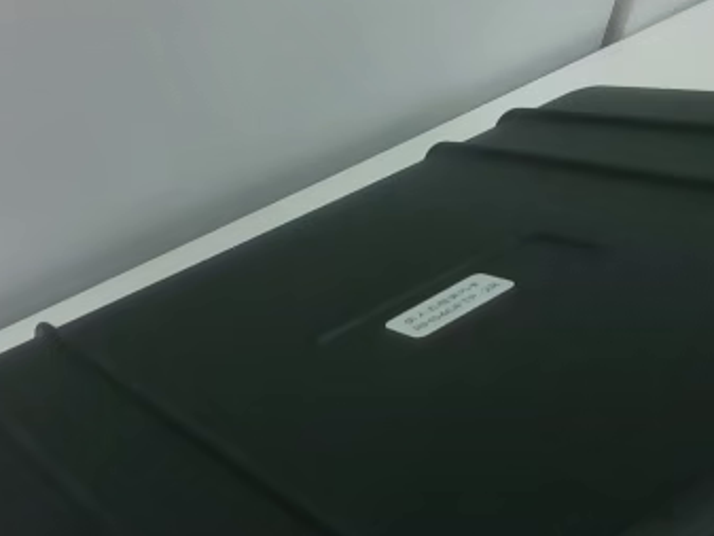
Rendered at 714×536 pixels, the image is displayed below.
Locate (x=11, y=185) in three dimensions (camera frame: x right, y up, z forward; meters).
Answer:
(-0.120, 0.029, 0.449)

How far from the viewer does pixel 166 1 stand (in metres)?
0.438

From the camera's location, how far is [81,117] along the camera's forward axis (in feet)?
1.468

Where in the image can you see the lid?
[437,479]

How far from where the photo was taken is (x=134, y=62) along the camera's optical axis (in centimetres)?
44.6

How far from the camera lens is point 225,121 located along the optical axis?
1.623 feet

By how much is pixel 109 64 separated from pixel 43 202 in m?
0.059

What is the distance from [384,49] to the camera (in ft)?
1.717

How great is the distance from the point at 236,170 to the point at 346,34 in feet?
0.221

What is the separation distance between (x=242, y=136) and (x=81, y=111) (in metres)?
0.079

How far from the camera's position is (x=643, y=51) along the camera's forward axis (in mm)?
601

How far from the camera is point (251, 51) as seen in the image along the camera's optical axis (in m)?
0.478

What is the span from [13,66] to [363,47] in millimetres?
151

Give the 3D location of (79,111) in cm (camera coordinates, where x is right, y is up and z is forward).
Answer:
(-9.5, 5.4, 44.4)

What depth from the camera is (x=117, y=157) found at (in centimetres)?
47.2
